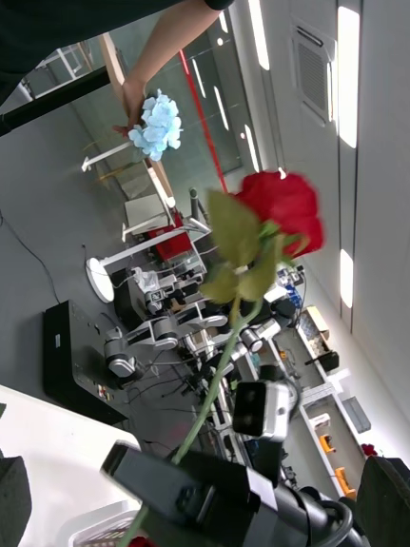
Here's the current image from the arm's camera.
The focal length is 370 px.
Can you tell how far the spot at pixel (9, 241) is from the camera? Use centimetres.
~229 cm

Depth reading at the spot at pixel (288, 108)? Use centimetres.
~515 cm

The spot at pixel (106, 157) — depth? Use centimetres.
~574 cm

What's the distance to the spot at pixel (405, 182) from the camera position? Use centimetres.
~347 cm

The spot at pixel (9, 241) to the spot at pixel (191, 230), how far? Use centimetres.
~178 cm

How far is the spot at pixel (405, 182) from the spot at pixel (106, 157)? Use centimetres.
~417 cm

